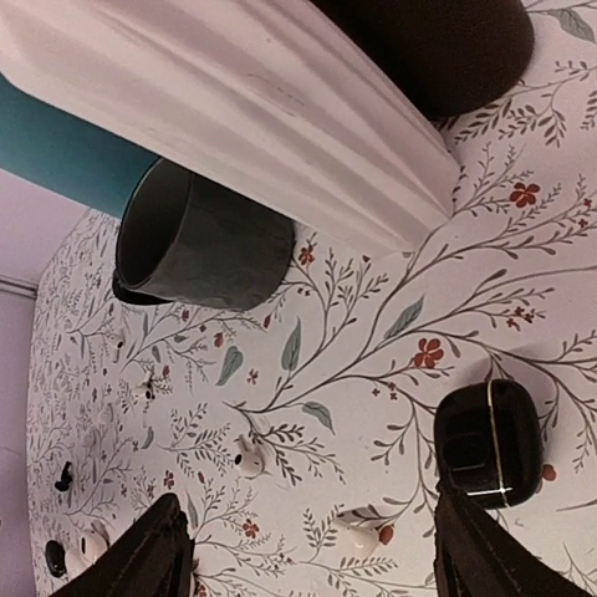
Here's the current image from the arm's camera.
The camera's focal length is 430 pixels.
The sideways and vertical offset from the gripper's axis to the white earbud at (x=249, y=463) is 3.5 centimeters to the left and 11.0 centimeters down.
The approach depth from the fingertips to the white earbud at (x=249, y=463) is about 11.6 centimeters.
